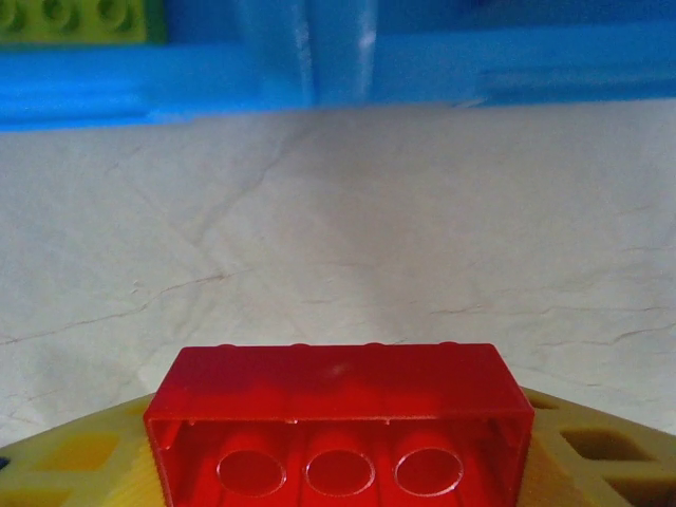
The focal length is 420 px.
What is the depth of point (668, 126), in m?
0.154
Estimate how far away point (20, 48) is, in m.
0.127
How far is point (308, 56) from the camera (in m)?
0.090
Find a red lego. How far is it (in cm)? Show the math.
Location: (370, 425)
Opposite edges: (146, 425), (531, 425)
Apparent span = 531 - 146 = 385 px
Real span: about 6.5 cm
Distance from the camera = focal length * real span / apparent span = 420 * 6.5 / 385 = 7.1 cm
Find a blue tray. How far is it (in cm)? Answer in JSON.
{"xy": [236, 55], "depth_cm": 9.5}
